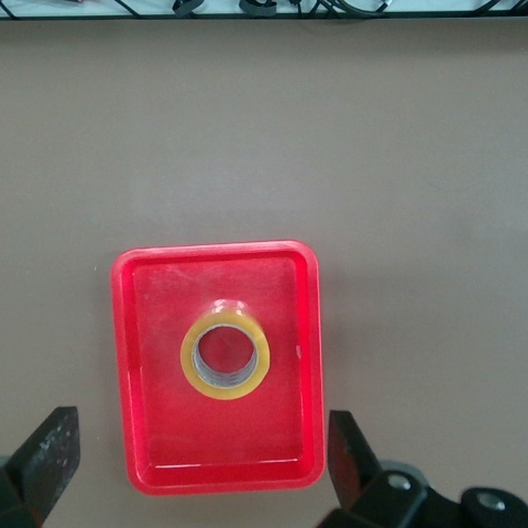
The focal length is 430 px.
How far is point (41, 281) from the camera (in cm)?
57.6
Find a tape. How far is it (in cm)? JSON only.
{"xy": [219, 385], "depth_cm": 54.2}
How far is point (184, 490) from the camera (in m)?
0.568
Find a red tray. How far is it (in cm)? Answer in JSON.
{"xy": [193, 442], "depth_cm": 59.4}
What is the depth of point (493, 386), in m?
0.587
